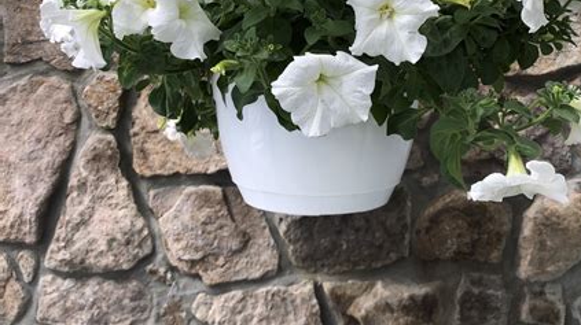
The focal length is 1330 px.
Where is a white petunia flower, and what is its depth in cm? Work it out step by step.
Location: (326, 91)
Edge pixels: (275, 96), (374, 87)
Span in pixels = sqrt((374 - 275)^2 + (96 - 87)^2) = 99 px
True span ≈ 10.3 cm
Depth = focal length * true span / span in pixels = 1330 * 10.3 / 99 = 138.4 cm
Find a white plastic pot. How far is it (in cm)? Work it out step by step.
Location: (308, 163)
Edge pixels: (221, 146), (399, 180)
Span in pixels = sqrt((399 - 221)^2 + (180 - 146)^2) = 181 px
True span ≈ 21.2 cm
Depth = focal length * true span / span in pixels = 1330 * 21.2 / 181 = 155.8 cm
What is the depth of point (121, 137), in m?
2.142
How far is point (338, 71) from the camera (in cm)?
137.5
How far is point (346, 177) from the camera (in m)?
1.557
